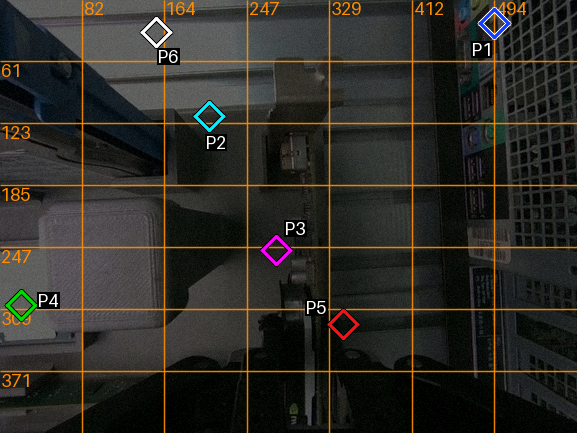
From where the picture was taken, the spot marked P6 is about 22.1 cm away.
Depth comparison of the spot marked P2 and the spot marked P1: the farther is the spot marked P2.
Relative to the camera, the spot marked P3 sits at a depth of 21.7 cm.
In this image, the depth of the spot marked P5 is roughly 22.3 cm.
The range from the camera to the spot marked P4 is 19.6 cm.
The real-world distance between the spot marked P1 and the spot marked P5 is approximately 18.3 cm.
